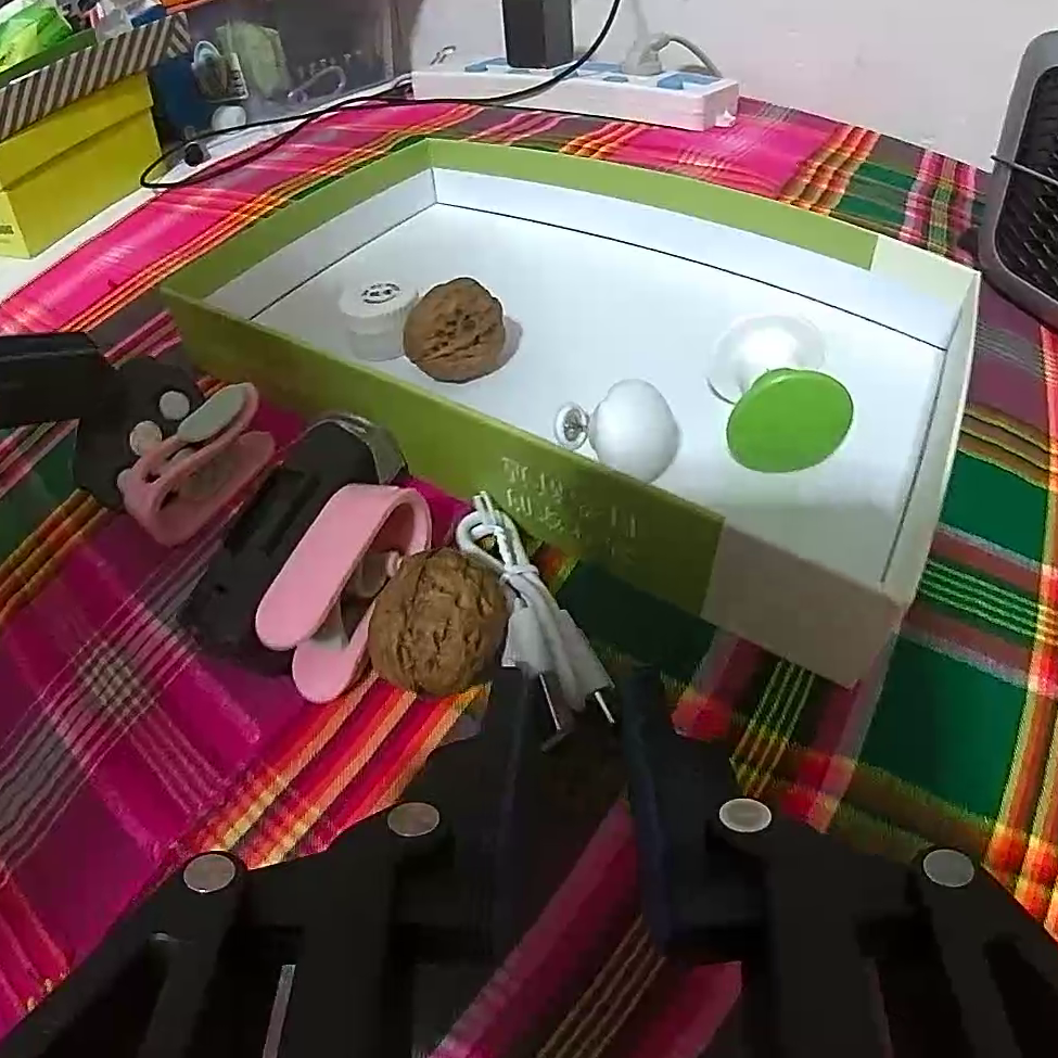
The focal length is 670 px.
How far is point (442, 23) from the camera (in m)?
0.505
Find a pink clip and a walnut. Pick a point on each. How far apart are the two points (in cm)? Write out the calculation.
Pink clip: pixel (346, 555), depth ≈ 12.8 cm
Walnut: pixel (455, 330), depth ≈ 18.2 cm
Gap across the image ≈ 6.2 cm
Depth gap = 18.2 - 12.8 = 5.4 cm
Distance = sqrt(gap across the image^2 + depth gap^2) = sqrt(6.2^2 + 5.4^2) = 8.2 cm
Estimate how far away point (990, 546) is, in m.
0.153
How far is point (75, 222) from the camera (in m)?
0.356
